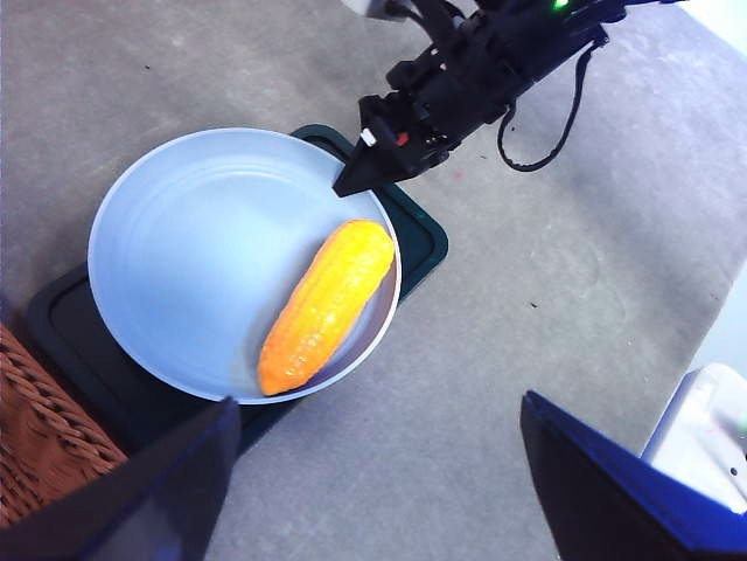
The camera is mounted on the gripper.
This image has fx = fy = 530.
1. Moving the black tray at pixel (135, 408) which way, right or left, would make it less off-centre in the picture?
right
2. Is the brown wicker basket at pixel (55, 450) most distant from the left or right edge of the photo?
right
